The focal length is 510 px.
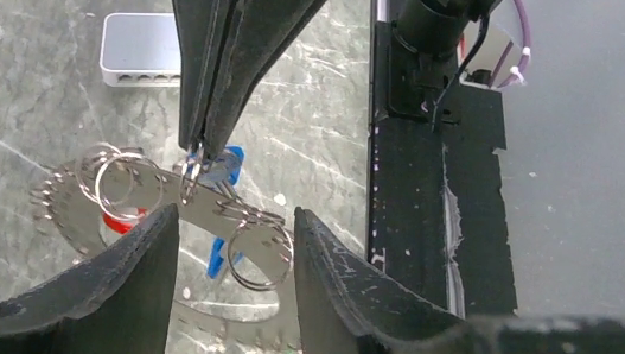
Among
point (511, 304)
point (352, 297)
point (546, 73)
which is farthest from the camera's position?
point (546, 73)

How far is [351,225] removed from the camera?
1.406ft

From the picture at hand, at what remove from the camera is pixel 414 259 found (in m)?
0.42

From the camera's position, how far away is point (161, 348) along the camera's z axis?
0.12 metres

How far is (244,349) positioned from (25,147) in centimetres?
24.2

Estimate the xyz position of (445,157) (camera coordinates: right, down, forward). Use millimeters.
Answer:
(116, -18, 470)

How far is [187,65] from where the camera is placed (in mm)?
138

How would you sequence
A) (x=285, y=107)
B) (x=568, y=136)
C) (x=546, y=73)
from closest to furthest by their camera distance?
(x=285, y=107) → (x=568, y=136) → (x=546, y=73)

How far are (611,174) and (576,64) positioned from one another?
0.13m

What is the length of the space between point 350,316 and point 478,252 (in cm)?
38.3

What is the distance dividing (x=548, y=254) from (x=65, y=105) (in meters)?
0.43

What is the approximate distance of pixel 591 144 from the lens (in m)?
0.51

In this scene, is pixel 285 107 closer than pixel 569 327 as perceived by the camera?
No

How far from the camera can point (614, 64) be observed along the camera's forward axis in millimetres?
569

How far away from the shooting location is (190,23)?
126 millimetres

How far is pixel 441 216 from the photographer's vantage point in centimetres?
44.4

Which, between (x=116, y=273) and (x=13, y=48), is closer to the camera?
(x=116, y=273)

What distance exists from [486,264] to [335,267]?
362 mm

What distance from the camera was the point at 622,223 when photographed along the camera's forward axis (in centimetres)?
47.7

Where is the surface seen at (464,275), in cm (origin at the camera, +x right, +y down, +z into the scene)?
(11.8, 7.7, 42.3)

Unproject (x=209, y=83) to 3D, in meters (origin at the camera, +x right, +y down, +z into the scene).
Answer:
(-0.029, -0.026, 0.141)

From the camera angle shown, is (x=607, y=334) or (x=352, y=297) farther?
(x=352, y=297)

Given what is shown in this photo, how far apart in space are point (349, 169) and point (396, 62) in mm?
125
